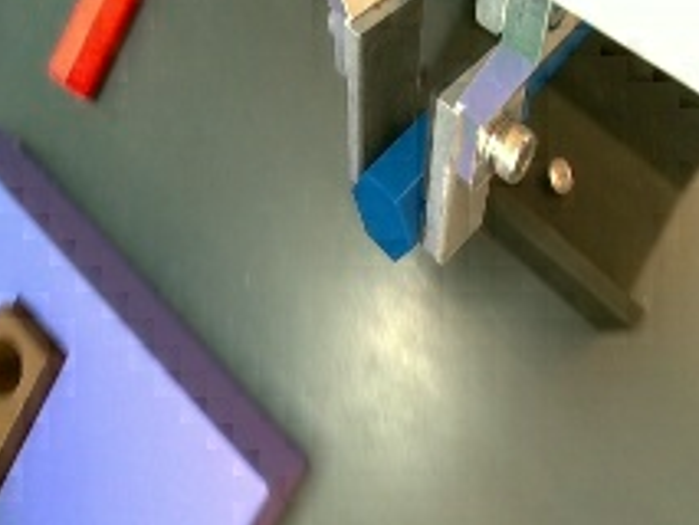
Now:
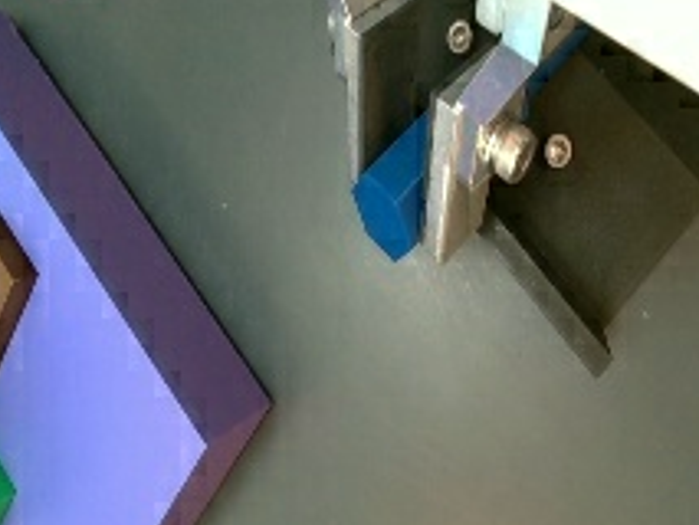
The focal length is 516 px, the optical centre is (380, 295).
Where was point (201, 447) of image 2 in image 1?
[260, 492]
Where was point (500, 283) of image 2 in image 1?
[524, 301]
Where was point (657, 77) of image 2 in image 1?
[637, 102]
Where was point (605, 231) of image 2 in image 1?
[611, 234]
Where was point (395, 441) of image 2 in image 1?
[440, 474]
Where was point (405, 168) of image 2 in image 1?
moved
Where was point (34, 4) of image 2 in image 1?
[40, 122]
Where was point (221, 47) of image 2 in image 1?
[241, 136]
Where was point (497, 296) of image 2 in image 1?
[523, 313]
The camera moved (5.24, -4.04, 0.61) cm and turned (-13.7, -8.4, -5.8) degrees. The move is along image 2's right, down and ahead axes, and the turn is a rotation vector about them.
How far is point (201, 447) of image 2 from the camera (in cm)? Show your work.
Same point in image 1: (260, 492)
Lens distortion: small, but non-square pixels can throw off triangulation
Depth by eye ~ 20.3 cm
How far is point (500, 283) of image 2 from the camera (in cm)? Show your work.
Same point in image 1: (524, 301)
Lens distortion: small
Without the rotation = (524, 301) rotated by (13.7, 8.4, 5.8) degrees = (619, 192)
Disparity in x = 619 - 500 = 119 px
Pixels from centre = 619 - 380 = 239 px
Depth = (focal length * move right - pixels from centre * move ahead) / disparity = (516 * 5.24 - 239 * 0.61) / 119 = (2703.84 - 145.79) / 119 = 2558.05 / 119 = 21.5 cm
